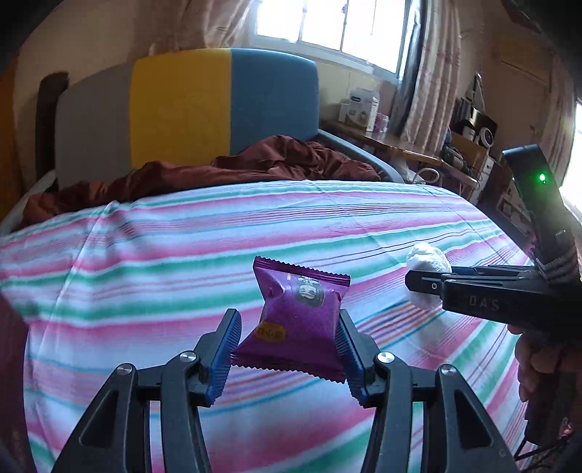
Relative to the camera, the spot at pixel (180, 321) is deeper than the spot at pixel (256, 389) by 0.028 metres.
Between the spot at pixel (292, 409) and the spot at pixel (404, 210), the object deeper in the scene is the spot at pixel (404, 210).
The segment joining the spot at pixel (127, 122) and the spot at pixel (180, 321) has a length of 0.796 metres.
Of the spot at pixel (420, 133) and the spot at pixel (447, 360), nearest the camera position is the spot at pixel (447, 360).
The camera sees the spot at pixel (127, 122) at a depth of 0.532 metres.
